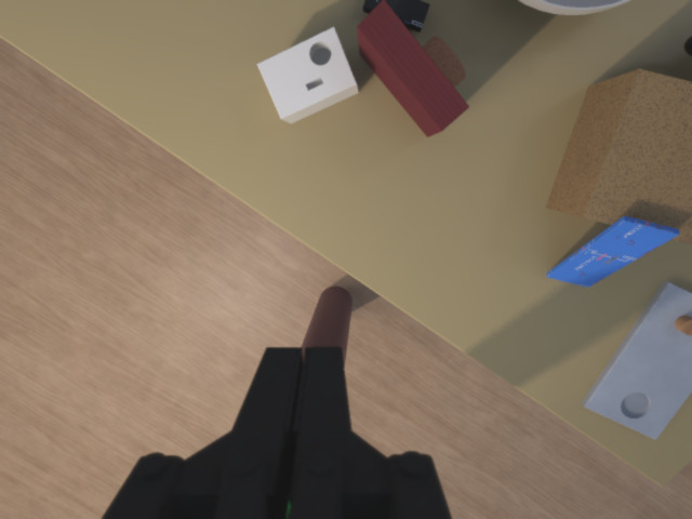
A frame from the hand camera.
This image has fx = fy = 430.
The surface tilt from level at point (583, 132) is 90 deg.
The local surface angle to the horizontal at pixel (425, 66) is 0 deg.
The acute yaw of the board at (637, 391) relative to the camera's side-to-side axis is 65 deg.
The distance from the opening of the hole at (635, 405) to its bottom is 5 mm.
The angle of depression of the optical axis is 77 deg.
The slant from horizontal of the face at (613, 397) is 0 deg.
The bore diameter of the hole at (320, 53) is 17 mm.
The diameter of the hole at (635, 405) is 29 mm.
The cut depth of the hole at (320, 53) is 19 mm.
